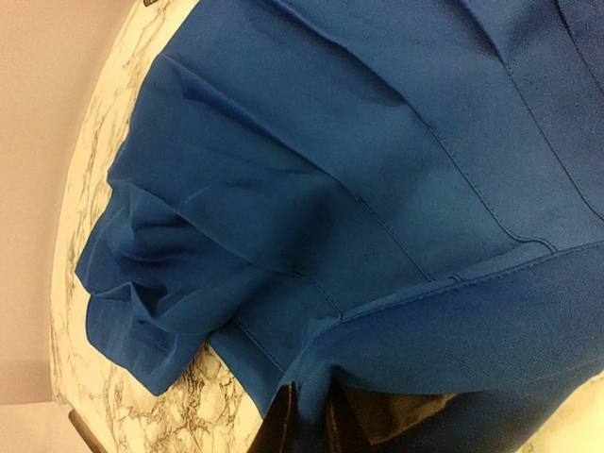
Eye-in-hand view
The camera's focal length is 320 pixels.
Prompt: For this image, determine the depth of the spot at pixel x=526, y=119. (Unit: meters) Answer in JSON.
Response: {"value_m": 0.117}

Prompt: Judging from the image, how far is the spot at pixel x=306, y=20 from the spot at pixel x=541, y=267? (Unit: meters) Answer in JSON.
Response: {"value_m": 0.179}

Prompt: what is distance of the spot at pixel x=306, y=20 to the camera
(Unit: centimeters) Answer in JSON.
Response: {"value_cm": 15.7}

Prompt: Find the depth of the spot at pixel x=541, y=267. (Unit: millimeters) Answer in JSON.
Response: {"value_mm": 114}

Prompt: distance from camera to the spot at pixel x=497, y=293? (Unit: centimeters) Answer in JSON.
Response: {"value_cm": 11.8}

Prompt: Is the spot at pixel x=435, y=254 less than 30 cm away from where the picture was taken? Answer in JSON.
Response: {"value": true}

